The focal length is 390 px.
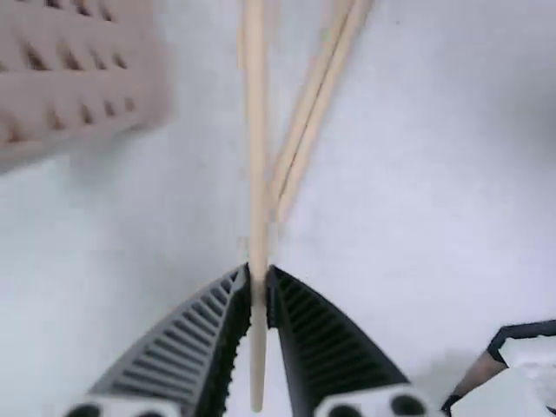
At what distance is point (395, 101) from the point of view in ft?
0.55

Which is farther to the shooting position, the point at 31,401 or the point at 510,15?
the point at 31,401

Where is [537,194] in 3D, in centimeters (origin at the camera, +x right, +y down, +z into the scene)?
(12.2, -0.4, 18.0)

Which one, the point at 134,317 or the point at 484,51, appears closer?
the point at 484,51

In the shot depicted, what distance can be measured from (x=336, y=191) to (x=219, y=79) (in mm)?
73

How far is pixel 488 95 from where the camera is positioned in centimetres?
16.4

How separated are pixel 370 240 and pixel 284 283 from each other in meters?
0.08

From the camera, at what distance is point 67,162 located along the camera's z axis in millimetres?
188

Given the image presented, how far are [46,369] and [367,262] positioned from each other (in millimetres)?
206

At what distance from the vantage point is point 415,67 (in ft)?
0.53

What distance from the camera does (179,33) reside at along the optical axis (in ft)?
0.53

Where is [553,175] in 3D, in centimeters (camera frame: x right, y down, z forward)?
(12.7, -1.3, 17.6)

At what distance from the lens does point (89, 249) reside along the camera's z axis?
8.18 inches

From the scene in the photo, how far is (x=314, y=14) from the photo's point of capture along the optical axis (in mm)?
156

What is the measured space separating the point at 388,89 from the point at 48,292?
206 millimetres

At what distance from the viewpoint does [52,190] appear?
19.5 cm
